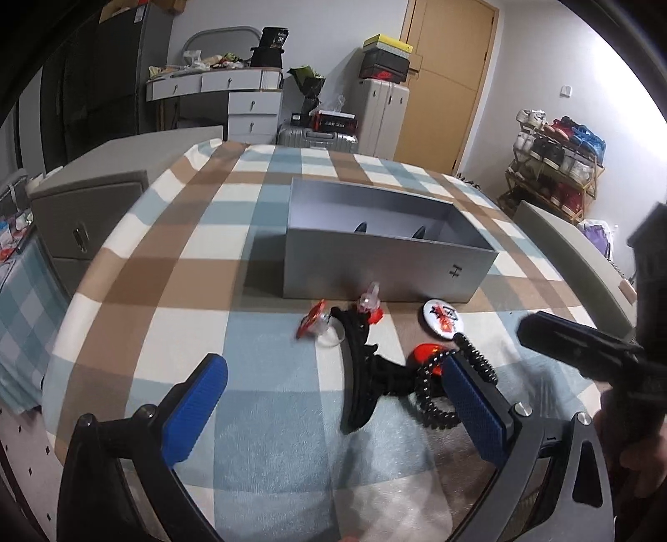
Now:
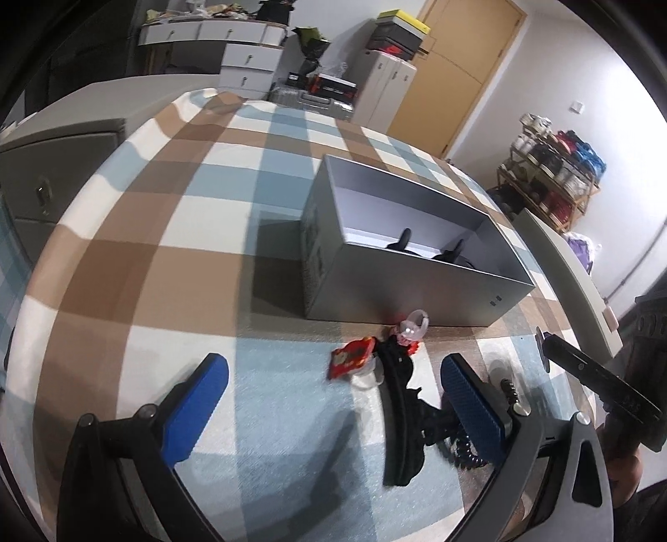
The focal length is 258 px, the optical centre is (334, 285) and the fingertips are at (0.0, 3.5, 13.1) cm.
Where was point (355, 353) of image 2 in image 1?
[312, 314]
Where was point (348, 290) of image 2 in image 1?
[310, 270]
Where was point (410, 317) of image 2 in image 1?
[368, 289]
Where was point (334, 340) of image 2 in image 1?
[304, 312]
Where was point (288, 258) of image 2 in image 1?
[275, 259]
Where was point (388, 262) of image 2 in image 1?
[336, 242]
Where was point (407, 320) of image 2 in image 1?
[366, 292]
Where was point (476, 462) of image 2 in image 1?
[445, 420]
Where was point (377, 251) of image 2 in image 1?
[323, 232]
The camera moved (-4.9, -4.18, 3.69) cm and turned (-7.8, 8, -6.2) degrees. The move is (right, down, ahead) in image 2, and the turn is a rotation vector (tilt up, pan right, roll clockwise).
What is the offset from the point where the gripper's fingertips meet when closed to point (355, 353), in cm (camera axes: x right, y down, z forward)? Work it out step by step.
Match in image 1: (312, 314)
Lens distortion: small
Without the rotation = (312, 314) rotated by (7.8, -8, 6.2) degrees = (274, 274)
Shift in x = 274 − 355 = -81 px
Pixels from centre = 274 − 334 = -60 px
Depth = (focal length × move right − pixels from centre × move ahead) / shift = (258 × (-4.9) − (-60) × 3.69) / (-81) = (-1264.2 − (-221.4)) / (-81) = -1042.8 / (-81) = 12.9 cm
Right of the camera = (x − centre x) × depth / focal length = (355 − 334) × 12.9 / 258 = 1.1 cm
Down from the camera = (y − centre y) × depth / focal length = (353 − 285) × 12.9 / 258 = 3.4 cm
Offset = (right, down, depth) − fingertips = (1.1, 3.4, 12.9) − (0.0, 3.5, 13.1) = (1.1, -0.1, -0.2) cm
Would closing now pinch that exact spot? yes
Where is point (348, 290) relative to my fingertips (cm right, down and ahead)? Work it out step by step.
Match in image 1: (310, 270)
Lens distortion: small
Without the rotation = (310, 270) rotated by (7.8, -8, 6.2) degrees = (276, 229)
Shift in x = 276 − 348 = -72 px
Pixels from centre = 276 − 334 = -58 px
Depth = (focal length × move right − pixels from centre × move ahead) / shift = (258 × (-4.9) − (-58) × 3.69) / (-72) = (-1264.2 − (-214.02)) / (-72) = -1050.18 / (-72) = 14.6 cm
Right of the camera = (x − centre x) × depth / focal length = (348 − 334) × 14.6 / 258 = 0.8 cm
Down from the camera = (y − centre y) × depth / focal length = (290 − 285) × 14.6 / 258 = 0.3 cm
Offset = (right, down, depth) − fingertips = (0.8, 0.3, 14.6) − (0.0, 3.5, 13.1) = (0.8, -3.2, 1.5) cm
Would closing now pinch that exact spot? no
